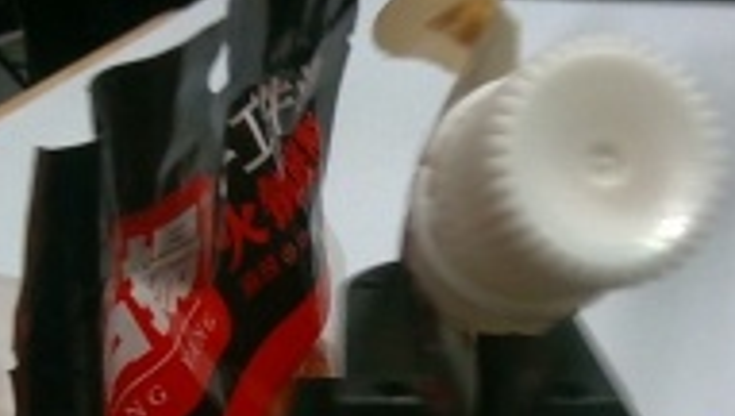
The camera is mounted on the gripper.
### How far off is the white cap at pixel (571, 175) from whoever took this picture in cm? Answer in JSON.
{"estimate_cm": 7.4}

### What depth does the camera see the point at (652, 194) at in cm? Answer in JSON.
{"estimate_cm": 7.3}

### Which lies at a shorter distance from the camera: the point at (13, 286) or the point at (271, 78)? Answer in JSON.
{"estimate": "point at (271, 78)"}

### If you measured from the camera, would the point at (594, 206) or the black-red packet at pixel (213, 252) be closer? Answer in JSON.
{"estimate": "point at (594, 206)"}

### Please compare the point at (598, 102) and the point at (598, 306) and say which is nearer to the camera. Answer in JSON.
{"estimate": "point at (598, 102)"}

### Q: distance between the white cap at pixel (571, 175) and the black-red packet at pixel (213, 252) in cm? Answer in JSON.
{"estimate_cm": 6.4}

### What's the range from the camera to the point at (463, 344) in cm? Answer in JSON.
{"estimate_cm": 9.1}

